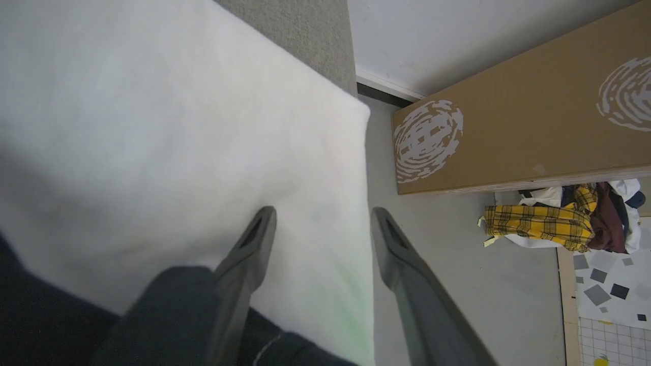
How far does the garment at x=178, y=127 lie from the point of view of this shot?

Estimated at 4.2 in.

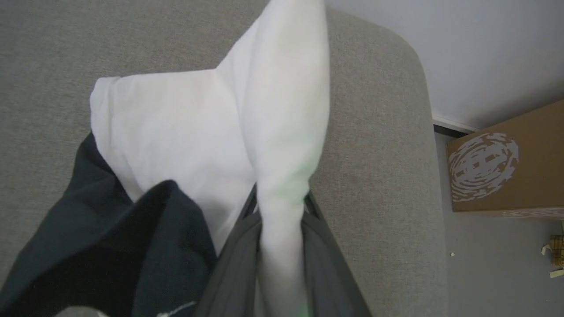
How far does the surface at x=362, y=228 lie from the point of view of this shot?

Estimated at 8.4 in.

